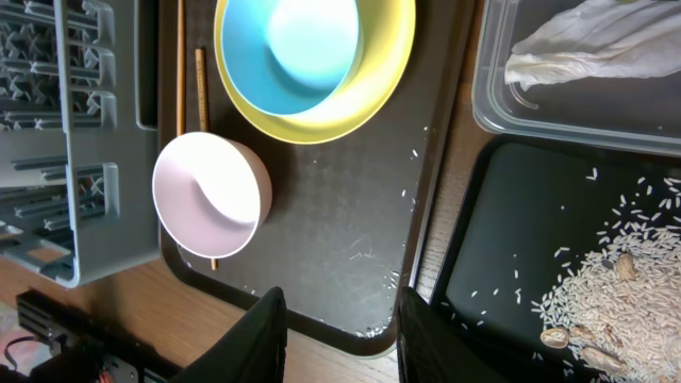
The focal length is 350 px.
Question: Which do the jaws come closer to, the brown tray near (x=351, y=213) or the white bowl near (x=209, y=192)?
Answer: The brown tray

Question: Give the depth of the black tray near (x=511, y=234) relative to the camera. (in cm) A rough figure will do.
Answer: 27 centimetres

Question: I'd like the distance from the camera to the rice near (x=607, y=287). (in cm) A rough figure will do.
Answer: 25 centimetres

Question: What side-to-side motion aligns the claw with the rice near (x=607, y=287)? (in cm) A rough figure will do.
Answer: Right by 19 centimetres

Question: What is the lateral distance, with direction, from the gripper tips to the black tray near (x=511, y=234)? (in cm) A rough figure will do.
Answer: Right by 13 centimetres

